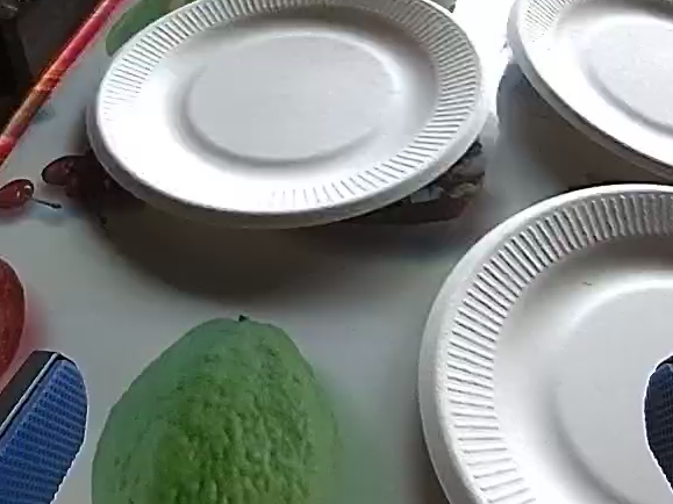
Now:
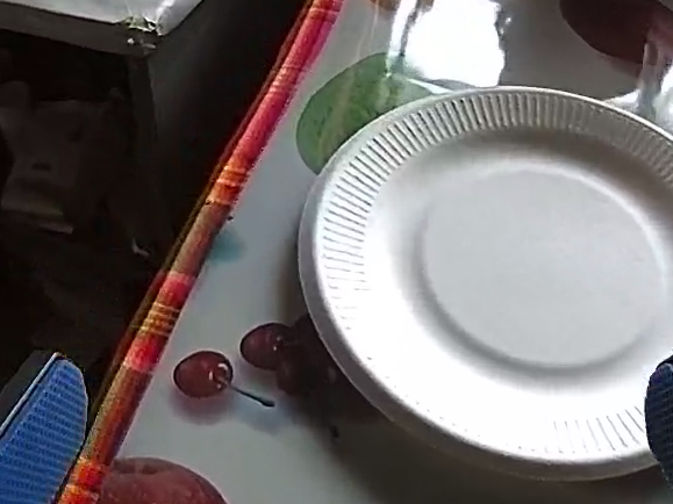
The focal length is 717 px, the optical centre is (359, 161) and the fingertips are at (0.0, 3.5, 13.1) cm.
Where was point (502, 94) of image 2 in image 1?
out of view
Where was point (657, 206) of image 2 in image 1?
[399, 47]
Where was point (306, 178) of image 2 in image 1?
[108, 64]
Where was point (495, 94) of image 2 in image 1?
out of view
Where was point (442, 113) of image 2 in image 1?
[217, 5]
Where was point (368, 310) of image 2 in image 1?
[135, 136]
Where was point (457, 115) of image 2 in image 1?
[230, 5]
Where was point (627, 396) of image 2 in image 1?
[346, 173]
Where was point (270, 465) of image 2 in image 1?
[53, 247]
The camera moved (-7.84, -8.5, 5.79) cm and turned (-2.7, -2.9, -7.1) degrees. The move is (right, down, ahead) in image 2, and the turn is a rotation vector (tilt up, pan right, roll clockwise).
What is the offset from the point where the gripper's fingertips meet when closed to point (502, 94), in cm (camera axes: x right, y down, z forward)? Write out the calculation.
Match in image 1: out of view, so can't triangulate
Depth ~ 31.0 cm
Right of the camera = (x - centre x) * depth / focal length = (502 - 359) * 31.0 / 717 = 6.2 cm
Down from the camera = (y - centre y) * depth / focal length = (94 - 161) * 31.0 / 717 = -2.9 cm
Offset = (right, down, depth) - fingertips = (6.2, -2.9, 31.0) - (0.0, 3.5, 13.1) = (6.2, -6.4, 17.9) cm
Between the fingers? no
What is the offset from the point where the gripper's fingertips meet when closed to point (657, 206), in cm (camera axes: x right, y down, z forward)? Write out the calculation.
Match in image 1: (399, 47)
Lens distortion: too large to triangulate
Depth ~ 27.5 cm
Right of the camera ~ 12.2 cm
Down from the camera ~ 1.8 cm
Offset = (right, down, depth) - fingertips = (12.2, 1.8, 27.5) - (0.0, 3.5, 13.1) = (12.2, -1.7, 14.4) cm
Between the fingers? no
